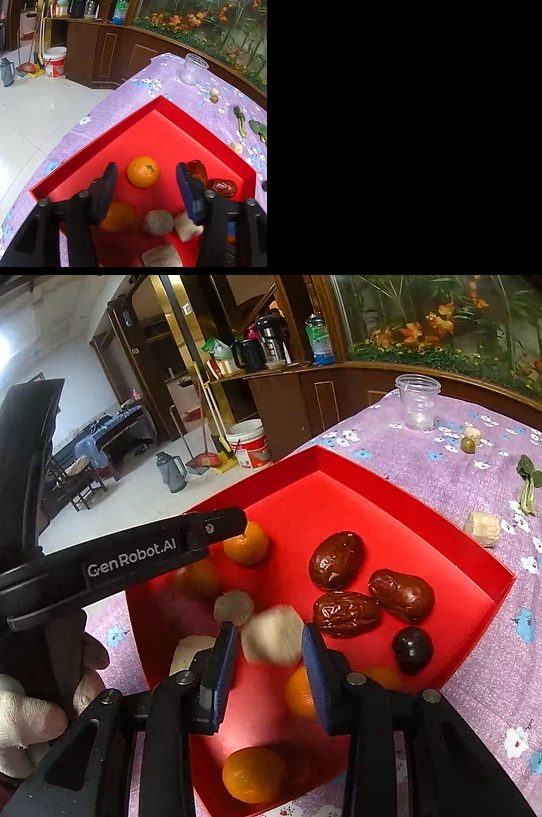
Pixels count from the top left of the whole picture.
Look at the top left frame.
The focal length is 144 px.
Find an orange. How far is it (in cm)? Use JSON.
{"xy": [143, 171], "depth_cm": 14.4}
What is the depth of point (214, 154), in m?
0.236
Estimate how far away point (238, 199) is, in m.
0.189
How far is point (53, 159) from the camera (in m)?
0.156
